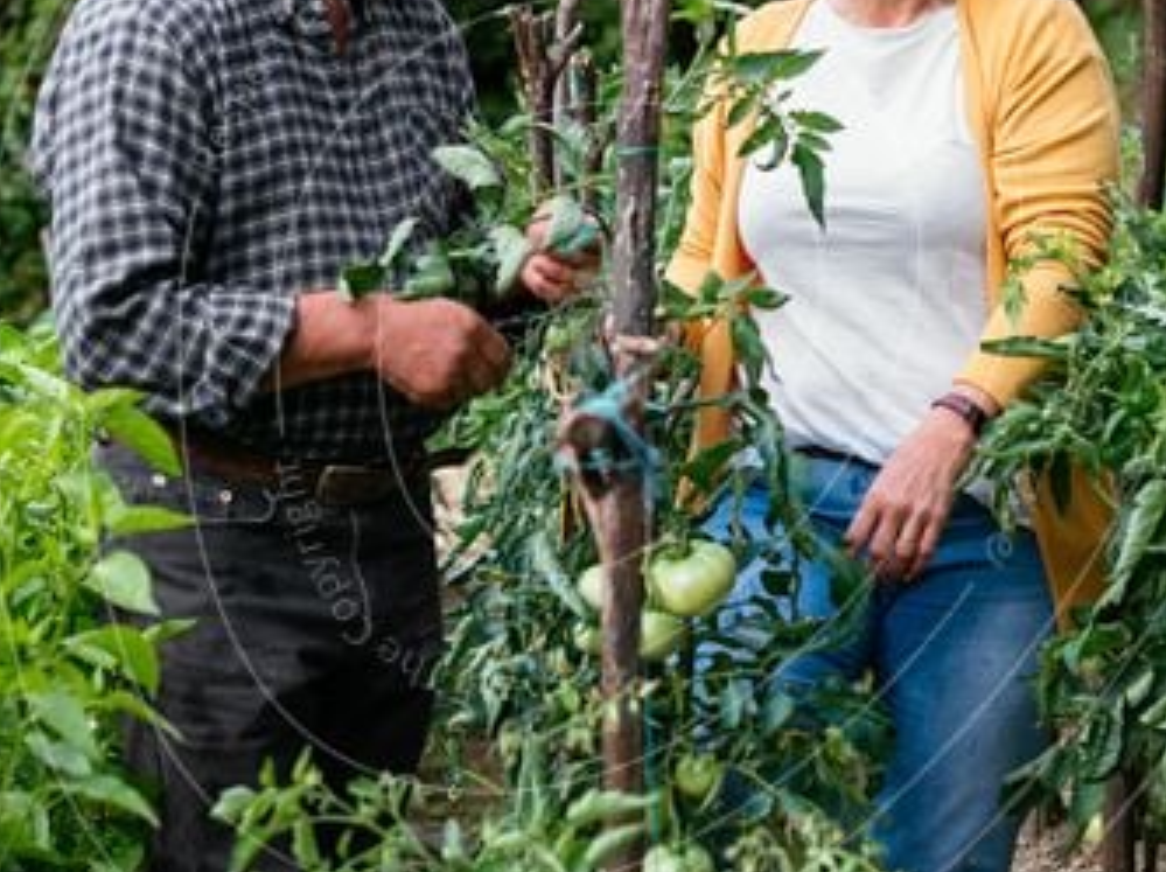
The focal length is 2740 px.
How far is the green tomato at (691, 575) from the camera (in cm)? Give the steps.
Opposite edges: (646, 580), (735, 580)
Actual size ≈ 7.4 cm
Size in the image = 735 − 646 = 89 px
Distance = focal length × actual size / size in the image = 2740 × 7.4 / 89 = 227.8 cm
